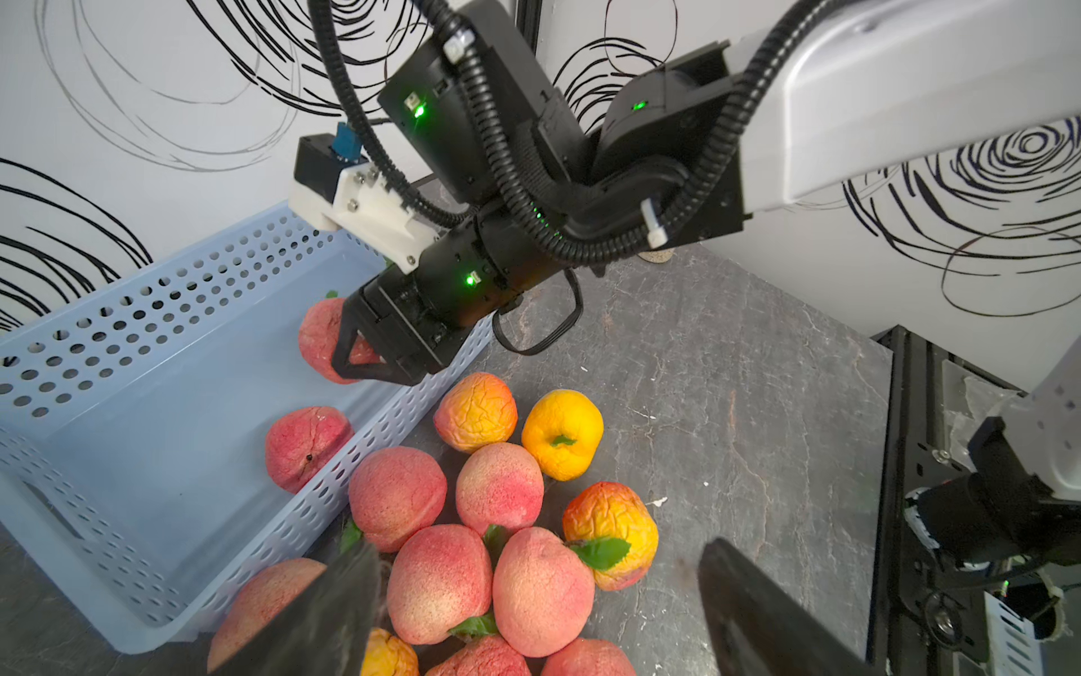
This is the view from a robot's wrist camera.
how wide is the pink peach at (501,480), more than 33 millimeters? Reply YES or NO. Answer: YES
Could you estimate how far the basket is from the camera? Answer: That's 343 millimeters.
